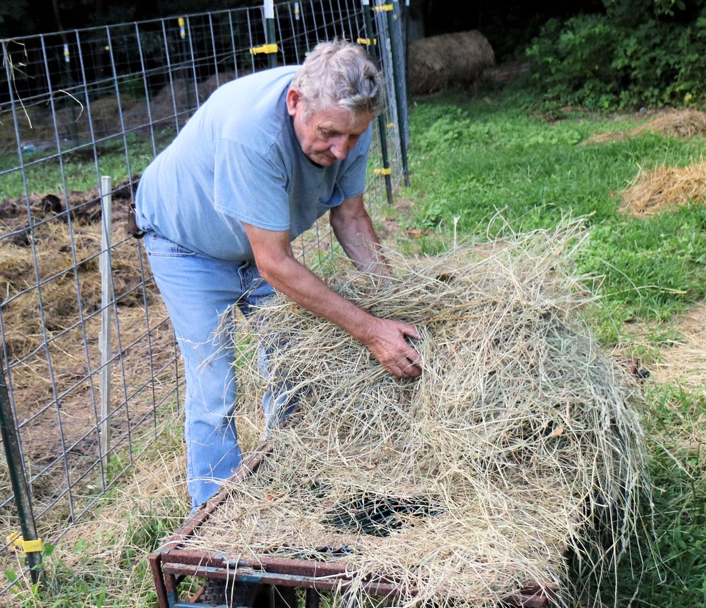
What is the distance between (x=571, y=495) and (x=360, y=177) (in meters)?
1.31

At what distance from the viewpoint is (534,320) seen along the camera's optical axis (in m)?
2.24

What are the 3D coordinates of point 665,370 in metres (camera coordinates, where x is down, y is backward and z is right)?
(0.31, -3.61, 1.48)

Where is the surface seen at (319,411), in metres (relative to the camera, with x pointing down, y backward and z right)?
(0.34, -2.39, -0.10)

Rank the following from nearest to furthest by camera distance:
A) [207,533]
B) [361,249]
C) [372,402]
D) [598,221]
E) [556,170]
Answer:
1. [207,533]
2. [372,402]
3. [361,249]
4. [598,221]
5. [556,170]

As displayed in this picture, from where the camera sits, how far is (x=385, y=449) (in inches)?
89.7

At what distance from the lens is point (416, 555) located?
1812mm

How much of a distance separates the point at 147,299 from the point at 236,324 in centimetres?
279

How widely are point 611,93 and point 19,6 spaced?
8.54 metres

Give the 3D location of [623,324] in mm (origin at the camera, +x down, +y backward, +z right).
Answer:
(106, -4039, 1428)

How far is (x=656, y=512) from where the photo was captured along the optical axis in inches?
101

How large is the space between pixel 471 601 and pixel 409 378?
2.60 ft

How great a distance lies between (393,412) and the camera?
2322 mm

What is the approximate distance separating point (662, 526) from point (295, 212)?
162 cm

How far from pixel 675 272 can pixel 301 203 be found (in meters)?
2.69

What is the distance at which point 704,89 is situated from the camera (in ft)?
30.8

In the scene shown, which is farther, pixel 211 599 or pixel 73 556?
pixel 73 556

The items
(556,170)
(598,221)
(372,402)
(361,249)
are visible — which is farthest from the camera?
(556,170)

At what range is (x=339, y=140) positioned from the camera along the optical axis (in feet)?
7.19

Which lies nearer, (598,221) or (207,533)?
(207,533)

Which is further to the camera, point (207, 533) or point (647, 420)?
point (647, 420)

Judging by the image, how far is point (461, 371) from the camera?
2.20m

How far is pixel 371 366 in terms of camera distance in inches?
93.7
